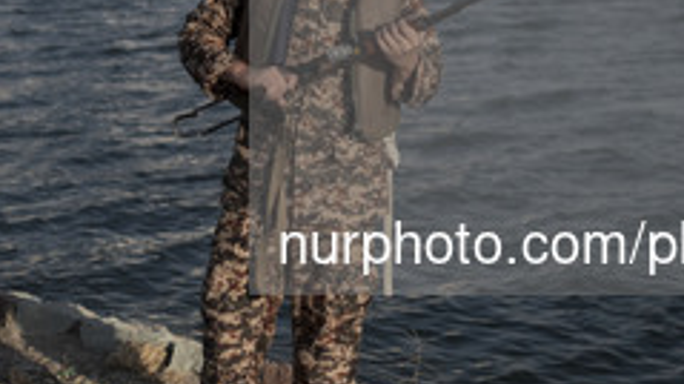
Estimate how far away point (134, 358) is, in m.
6.514
